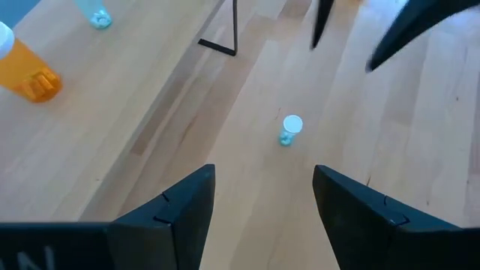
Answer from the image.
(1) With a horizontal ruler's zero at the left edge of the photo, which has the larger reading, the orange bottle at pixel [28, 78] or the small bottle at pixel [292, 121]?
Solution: The small bottle
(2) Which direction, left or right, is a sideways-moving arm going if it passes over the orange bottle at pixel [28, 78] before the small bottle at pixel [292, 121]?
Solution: Right
